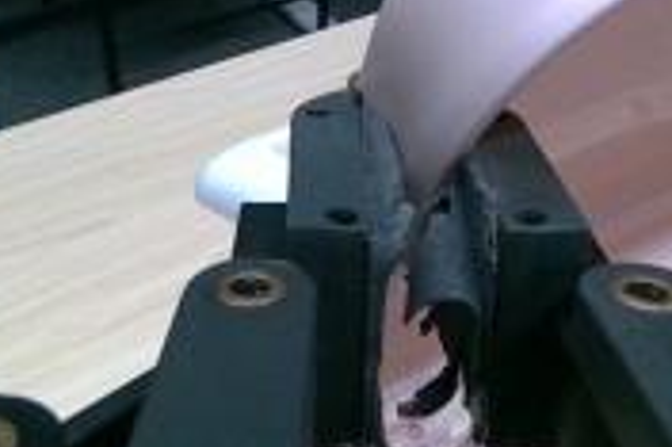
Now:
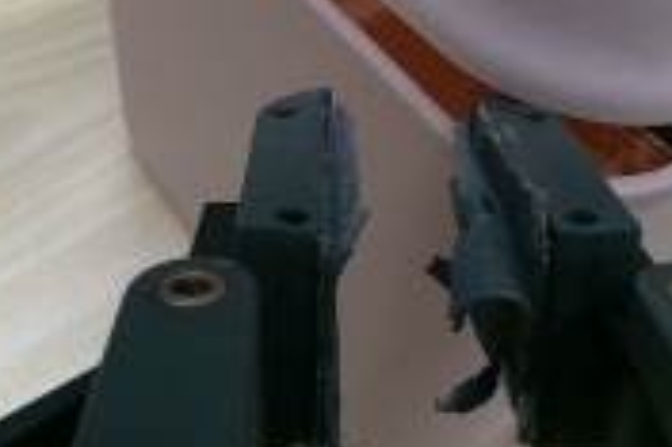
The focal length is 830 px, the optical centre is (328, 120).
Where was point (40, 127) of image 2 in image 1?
out of view
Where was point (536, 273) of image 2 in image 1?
on the gripper
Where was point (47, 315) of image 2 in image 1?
out of view
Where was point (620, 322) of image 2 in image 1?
on the gripper
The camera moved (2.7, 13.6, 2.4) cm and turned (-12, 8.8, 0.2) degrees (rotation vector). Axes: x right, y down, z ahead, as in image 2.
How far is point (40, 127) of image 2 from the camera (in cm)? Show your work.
In image 1: out of view, so can't triangulate
Estimated depth ≈ 26.6 cm
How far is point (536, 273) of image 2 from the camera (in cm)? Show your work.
In image 1: it moves with the camera, so can't triangulate
Estimated depth ≈ 7.8 cm
